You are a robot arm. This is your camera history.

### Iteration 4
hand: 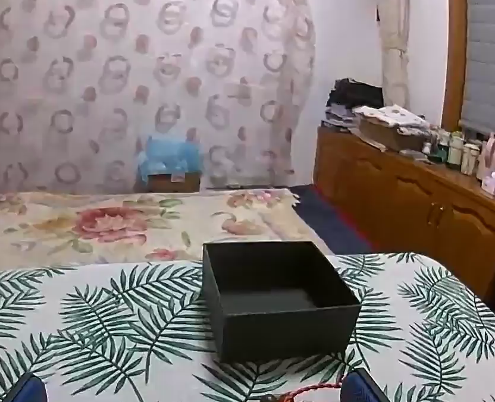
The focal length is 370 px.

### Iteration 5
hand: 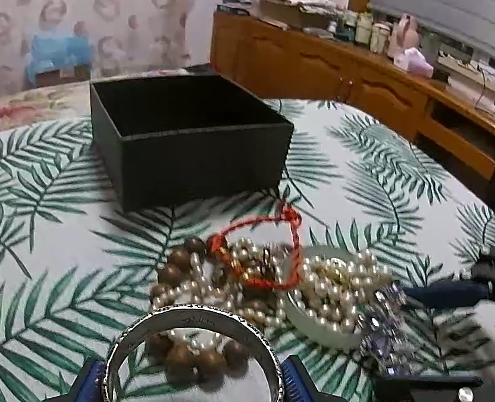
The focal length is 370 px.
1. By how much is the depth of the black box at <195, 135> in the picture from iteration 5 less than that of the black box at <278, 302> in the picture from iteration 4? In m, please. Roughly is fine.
0.17
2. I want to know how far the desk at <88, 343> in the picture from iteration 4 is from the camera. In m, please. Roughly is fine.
0.30

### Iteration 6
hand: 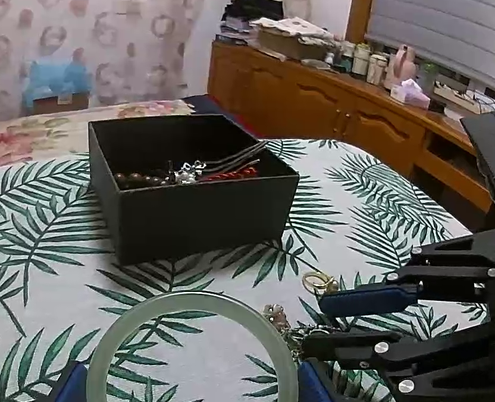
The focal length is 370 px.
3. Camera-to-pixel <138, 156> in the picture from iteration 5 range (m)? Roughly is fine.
0.22
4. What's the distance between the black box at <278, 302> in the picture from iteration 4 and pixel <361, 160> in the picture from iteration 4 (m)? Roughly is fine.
1.80
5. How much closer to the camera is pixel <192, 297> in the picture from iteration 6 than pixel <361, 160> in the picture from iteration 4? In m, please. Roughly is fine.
1.92
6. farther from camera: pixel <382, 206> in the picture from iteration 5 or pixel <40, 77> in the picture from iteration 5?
pixel <40, 77> in the picture from iteration 5
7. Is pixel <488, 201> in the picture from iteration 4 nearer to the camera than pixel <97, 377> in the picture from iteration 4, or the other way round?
pixel <97, 377> in the picture from iteration 4
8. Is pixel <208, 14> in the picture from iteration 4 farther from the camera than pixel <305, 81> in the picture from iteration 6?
yes
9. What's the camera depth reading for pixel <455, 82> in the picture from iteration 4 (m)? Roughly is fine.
1.80
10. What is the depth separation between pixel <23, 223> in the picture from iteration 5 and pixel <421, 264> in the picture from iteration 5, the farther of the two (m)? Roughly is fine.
0.04
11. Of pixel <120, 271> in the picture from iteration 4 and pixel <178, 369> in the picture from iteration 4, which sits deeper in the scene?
pixel <120, 271> in the picture from iteration 4
